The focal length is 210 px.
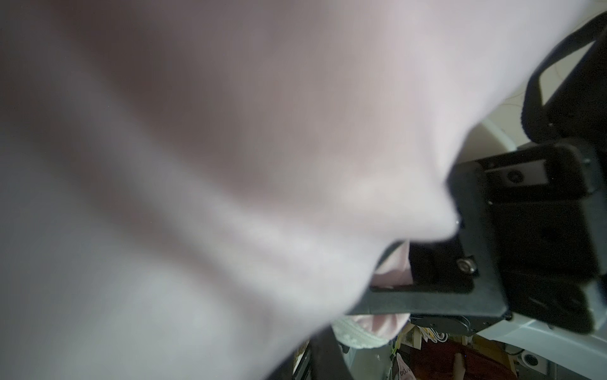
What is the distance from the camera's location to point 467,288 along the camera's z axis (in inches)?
3.89

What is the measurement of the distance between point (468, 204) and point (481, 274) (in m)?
0.031

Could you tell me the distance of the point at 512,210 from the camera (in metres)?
0.095

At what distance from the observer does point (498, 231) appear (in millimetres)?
99

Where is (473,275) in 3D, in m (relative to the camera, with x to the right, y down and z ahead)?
(0.080, 0.038, 0.098)

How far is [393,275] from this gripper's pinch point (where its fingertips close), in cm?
4.5

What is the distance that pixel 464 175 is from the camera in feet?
0.312

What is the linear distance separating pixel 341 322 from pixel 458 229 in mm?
69

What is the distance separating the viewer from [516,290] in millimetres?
96

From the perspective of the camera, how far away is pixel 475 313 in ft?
0.320

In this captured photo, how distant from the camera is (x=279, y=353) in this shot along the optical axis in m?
0.065

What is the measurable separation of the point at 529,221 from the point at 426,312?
57 millimetres

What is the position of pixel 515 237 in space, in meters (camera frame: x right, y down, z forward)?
(0.097, 0.021, 0.096)

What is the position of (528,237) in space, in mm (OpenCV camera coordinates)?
(99, 20, 93)

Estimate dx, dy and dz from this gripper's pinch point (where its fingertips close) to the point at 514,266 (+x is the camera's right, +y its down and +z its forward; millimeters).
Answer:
(96, -18, 1)

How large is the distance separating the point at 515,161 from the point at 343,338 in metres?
0.114

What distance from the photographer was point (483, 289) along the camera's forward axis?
9.8 centimetres

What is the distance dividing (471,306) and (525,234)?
38 millimetres

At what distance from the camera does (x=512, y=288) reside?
0.317 feet

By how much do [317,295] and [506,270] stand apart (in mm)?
90
